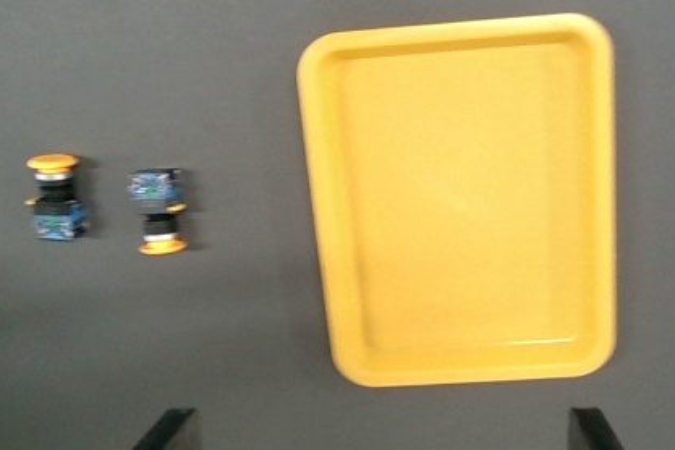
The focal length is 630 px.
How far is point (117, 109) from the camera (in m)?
0.590
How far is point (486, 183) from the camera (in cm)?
58.3
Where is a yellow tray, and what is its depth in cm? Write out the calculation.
Position in the image: (462, 138)
Edge pixels: (451, 24), (479, 379)
Size in the image = √((479 - 451)² + (379 - 24)²) = 356 px
Actual size ≈ 33.2 cm
Distance from the camera = focal length · actual size / size in the image = 630 · 33.2 / 356 = 58.8 cm
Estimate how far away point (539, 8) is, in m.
0.543
